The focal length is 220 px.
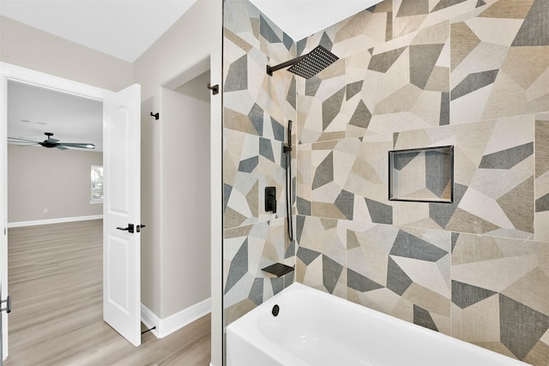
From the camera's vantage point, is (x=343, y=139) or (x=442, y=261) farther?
(x=343, y=139)

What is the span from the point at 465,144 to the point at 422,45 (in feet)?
2.22

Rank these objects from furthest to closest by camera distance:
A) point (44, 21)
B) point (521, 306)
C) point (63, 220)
point (63, 220) > point (44, 21) > point (521, 306)

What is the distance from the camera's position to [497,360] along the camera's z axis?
1.13m

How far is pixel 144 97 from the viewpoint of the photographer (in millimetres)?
2092

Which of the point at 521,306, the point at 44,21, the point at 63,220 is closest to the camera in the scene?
the point at 521,306

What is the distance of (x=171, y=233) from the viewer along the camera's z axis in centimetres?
206

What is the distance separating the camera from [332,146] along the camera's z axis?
1.79 metres

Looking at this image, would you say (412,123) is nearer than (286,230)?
Yes

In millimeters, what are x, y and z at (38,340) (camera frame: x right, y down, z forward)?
(-1931, 1290, 1827)

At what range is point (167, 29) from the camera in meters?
1.81

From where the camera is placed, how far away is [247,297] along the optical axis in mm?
1599

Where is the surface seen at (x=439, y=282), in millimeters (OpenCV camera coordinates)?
(1009, 608, 1366)

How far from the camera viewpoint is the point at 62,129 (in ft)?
14.2

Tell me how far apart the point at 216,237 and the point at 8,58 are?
1.91 metres

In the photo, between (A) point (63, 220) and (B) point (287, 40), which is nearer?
(B) point (287, 40)

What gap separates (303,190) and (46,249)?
5.27 metres

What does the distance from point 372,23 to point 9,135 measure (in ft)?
25.3

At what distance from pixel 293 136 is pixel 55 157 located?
8.20 meters

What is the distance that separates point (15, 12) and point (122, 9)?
684 millimetres

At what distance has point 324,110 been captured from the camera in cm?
183

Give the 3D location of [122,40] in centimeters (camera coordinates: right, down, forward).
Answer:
(-126, -118, 185)

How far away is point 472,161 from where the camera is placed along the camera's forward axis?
1.26 m
